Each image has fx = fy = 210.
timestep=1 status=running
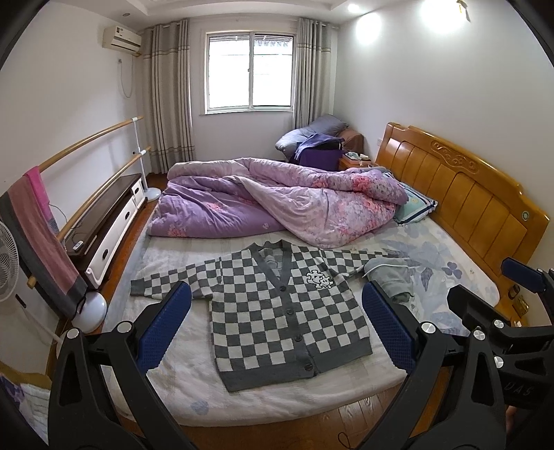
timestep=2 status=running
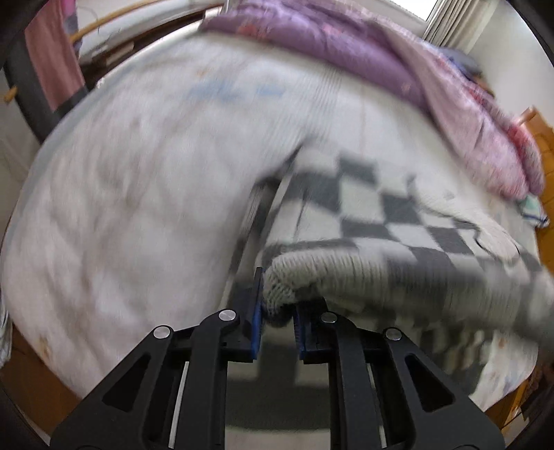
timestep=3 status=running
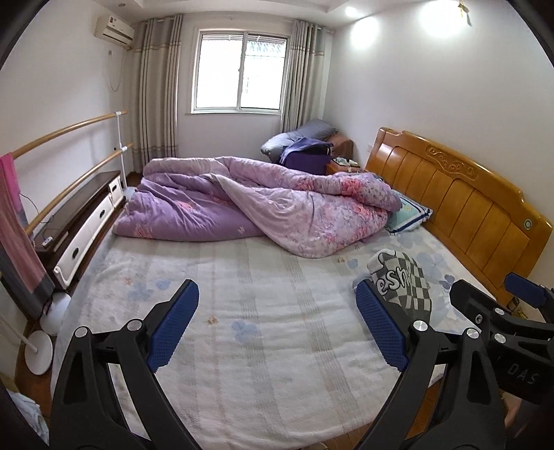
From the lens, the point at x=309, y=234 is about 101.2 cm away.
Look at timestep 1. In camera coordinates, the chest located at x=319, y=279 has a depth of 90.7 cm.
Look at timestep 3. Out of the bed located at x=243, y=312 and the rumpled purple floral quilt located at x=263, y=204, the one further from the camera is the rumpled purple floral quilt.
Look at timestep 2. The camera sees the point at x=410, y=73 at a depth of 46.1 cm.
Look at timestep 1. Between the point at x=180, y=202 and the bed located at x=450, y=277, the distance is 166.4 cm.
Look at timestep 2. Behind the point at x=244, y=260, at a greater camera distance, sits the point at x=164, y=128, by 6.0 cm.
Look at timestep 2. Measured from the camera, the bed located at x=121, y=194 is 21.7 cm away.
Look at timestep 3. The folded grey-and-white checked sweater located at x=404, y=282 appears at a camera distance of 61.6 cm.
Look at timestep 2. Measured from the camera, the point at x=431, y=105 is 46.4 cm away.
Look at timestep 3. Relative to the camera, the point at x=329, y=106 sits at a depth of 283.1 cm.
